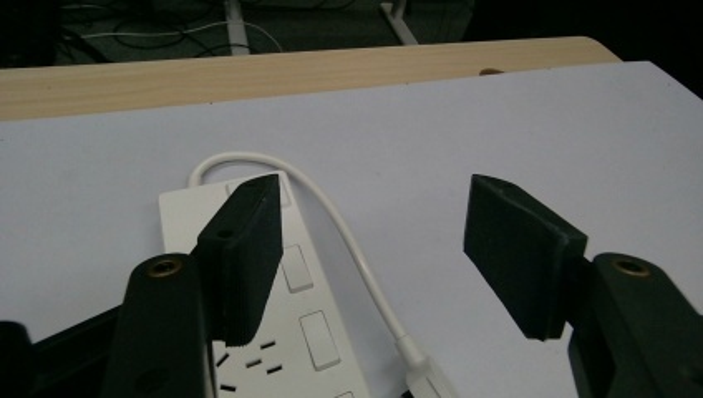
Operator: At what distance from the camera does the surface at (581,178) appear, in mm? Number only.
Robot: 340
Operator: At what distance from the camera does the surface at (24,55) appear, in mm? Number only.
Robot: 1184
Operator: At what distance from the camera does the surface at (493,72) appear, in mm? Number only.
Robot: 460
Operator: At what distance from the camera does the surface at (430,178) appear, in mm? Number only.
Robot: 310
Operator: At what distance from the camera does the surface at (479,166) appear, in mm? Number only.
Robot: 327
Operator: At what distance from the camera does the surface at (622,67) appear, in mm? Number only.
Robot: 484
